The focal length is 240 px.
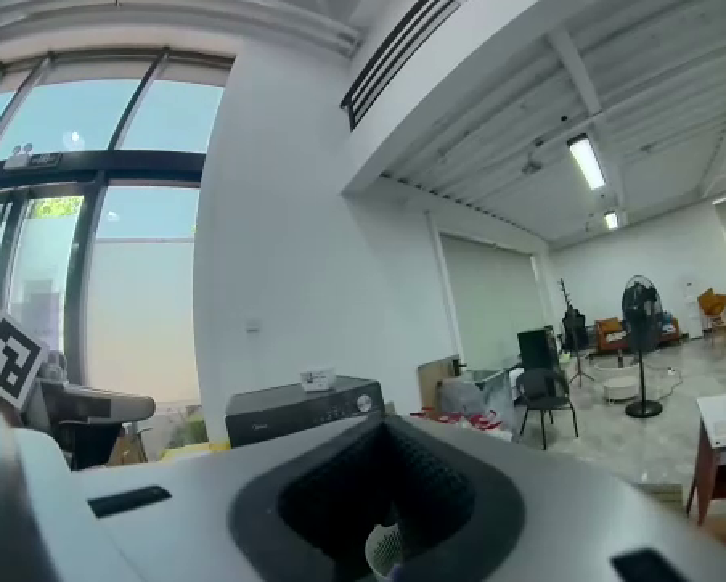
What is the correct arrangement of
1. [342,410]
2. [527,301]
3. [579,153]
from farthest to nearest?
[527,301] → [579,153] → [342,410]

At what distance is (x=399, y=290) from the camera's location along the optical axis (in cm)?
235.6

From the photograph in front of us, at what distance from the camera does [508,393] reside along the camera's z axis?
6.547 feet

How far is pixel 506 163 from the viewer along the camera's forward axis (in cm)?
230.8

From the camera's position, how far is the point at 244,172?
1800 millimetres

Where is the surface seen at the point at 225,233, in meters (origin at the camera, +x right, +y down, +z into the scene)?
(-0.994, -0.414, 1.633)

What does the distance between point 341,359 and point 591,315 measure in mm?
5681

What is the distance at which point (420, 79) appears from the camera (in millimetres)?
1306

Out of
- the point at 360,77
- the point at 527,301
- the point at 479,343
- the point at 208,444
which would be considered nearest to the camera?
the point at 208,444

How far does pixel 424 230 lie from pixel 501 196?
1400 millimetres

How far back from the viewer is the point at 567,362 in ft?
12.438

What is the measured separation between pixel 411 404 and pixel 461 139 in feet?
8.389

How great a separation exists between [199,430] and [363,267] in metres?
1.893

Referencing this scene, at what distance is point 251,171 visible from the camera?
6.020 ft

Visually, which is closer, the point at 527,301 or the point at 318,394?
the point at 318,394

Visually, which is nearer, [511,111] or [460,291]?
[511,111]

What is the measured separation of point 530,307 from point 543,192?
2.518 m

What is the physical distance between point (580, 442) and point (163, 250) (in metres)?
4.043

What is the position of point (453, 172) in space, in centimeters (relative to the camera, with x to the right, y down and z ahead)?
(101.3, -136.1, 250.7)

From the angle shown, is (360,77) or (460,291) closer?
(360,77)

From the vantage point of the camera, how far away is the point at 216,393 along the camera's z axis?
1.358m

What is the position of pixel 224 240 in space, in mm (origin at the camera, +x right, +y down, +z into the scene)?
(-994, -364, 1616)

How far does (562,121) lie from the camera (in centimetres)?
158.5
